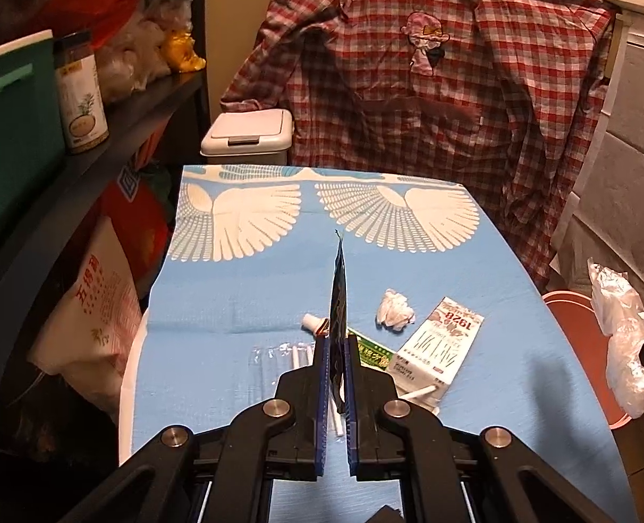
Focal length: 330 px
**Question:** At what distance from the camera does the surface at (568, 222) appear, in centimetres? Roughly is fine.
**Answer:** Roughly 53 centimetres.

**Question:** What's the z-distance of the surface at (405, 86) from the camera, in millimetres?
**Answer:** 667 millimetres.

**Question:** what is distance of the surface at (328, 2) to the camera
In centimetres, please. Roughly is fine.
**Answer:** It's 57 centimetres away.

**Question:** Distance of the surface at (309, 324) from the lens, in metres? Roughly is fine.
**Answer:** About 0.31 metres from the camera.

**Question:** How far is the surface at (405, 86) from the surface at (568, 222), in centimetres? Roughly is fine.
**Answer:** approx 47 centimetres

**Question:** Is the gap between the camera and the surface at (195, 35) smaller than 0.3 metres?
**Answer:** no

